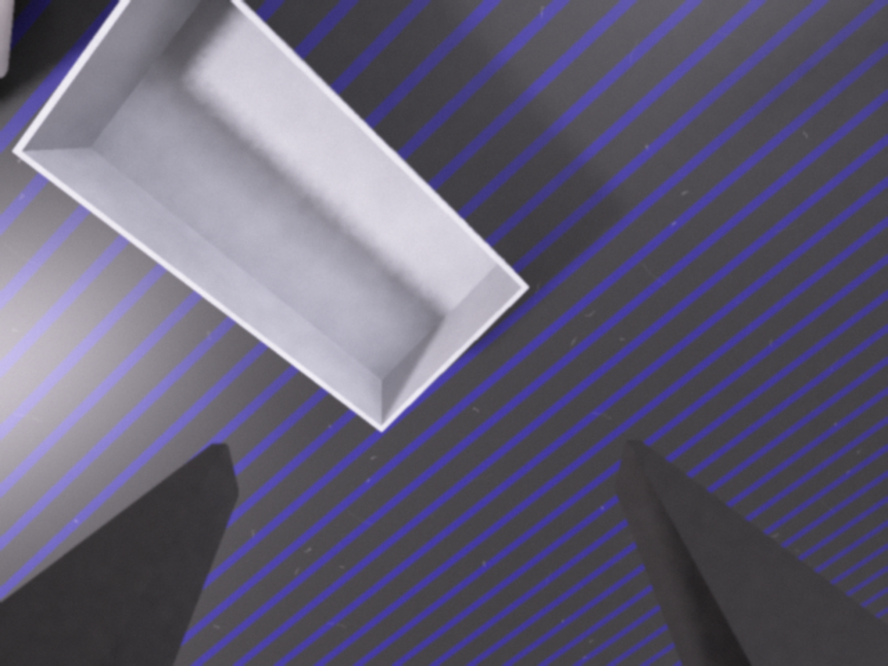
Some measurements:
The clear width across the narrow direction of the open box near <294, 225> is 3 inches.
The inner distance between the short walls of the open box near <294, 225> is 6 inches.
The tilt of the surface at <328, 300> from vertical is 90°.
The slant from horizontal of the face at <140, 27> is 90°.
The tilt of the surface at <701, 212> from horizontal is 0°.
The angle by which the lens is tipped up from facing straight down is 22°.
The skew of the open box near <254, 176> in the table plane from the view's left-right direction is 44°.
